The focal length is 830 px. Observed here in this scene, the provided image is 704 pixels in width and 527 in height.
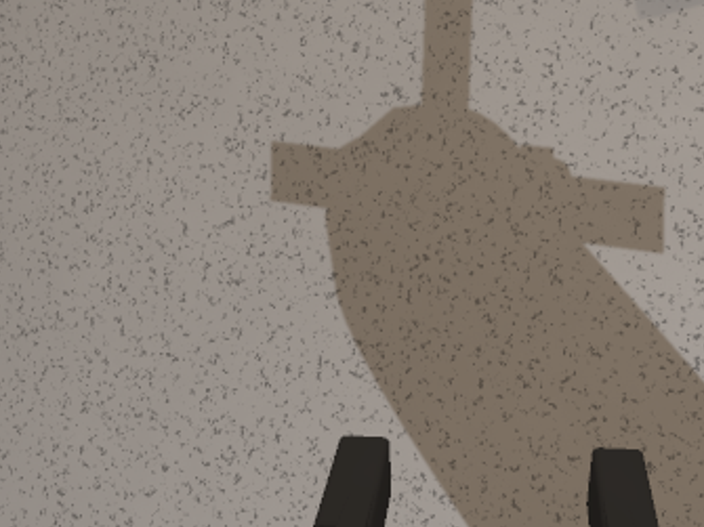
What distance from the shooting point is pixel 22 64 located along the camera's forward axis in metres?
0.430

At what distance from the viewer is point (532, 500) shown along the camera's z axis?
30.9 cm

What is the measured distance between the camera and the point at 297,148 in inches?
14.35

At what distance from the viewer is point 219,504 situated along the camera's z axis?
1.190 ft

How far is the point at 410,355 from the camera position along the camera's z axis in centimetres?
33.4

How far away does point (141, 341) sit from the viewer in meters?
0.387

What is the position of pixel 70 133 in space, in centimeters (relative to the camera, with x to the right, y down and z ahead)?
(-13.1, -6.2, 41.4)

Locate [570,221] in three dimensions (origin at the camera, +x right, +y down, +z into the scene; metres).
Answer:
(0.085, -0.016, 0.313)

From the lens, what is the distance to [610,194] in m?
0.307

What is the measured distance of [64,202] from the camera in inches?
16.20

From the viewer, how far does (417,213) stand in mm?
339
